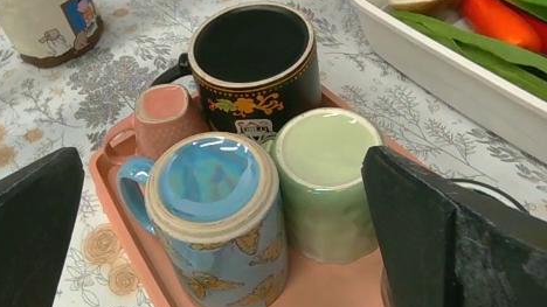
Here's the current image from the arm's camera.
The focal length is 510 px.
Q: If the green cup @ x=323, y=178 were nudged slightly to the left from the camera's view, would the green cup @ x=323, y=178 and the small pink cup @ x=166, y=119 end up closer together or further apart?
A: closer together
Q: Which direction should a lid resting on the blue butterfly mug @ x=215, y=218 be shifted in the image to cover the green cup @ x=323, y=178 instead, right or left?
A: right
Q: Which word, right or left, makes 'the small pink cup @ x=166, y=119 is not to the ___ of the gripper' true from the camera's view?
A: right
